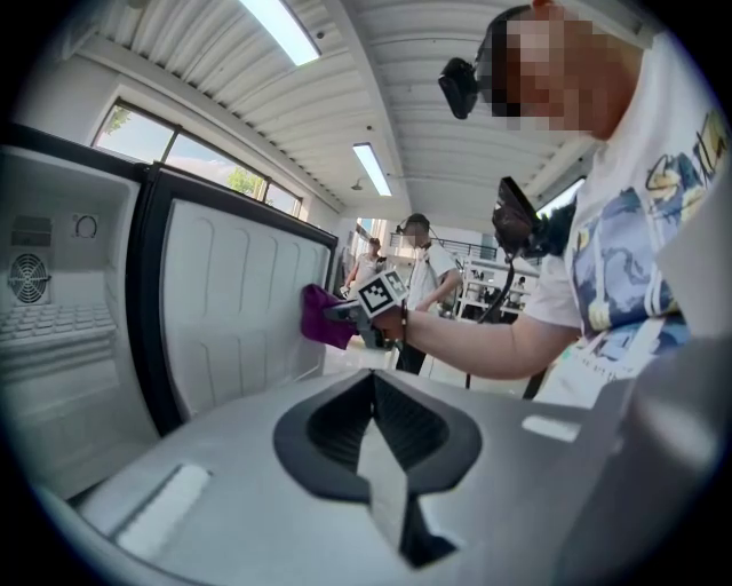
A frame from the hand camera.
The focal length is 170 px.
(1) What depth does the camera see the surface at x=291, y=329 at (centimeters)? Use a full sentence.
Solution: The distance between the lens and the surface at x=291, y=329 is 32.6 centimeters.
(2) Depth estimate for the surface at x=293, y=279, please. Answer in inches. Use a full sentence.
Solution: From where the picture was taken, the surface at x=293, y=279 is about 12.4 inches away.
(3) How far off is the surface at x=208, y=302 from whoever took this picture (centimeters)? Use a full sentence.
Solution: The surface at x=208, y=302 lies at roughly 17.1 centimeters from the camera.
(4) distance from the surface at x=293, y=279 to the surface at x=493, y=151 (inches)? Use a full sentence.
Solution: The direct distance between the surface at x=293, y=279 and the surface at x=493, y=151 works out to 97.0 inches.
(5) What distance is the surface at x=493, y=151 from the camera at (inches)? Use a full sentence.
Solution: From the viewpoint of this photo, the surface at x=493, y=151 is 55.6 inches away.
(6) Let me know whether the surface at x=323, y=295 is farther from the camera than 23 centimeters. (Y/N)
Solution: Y
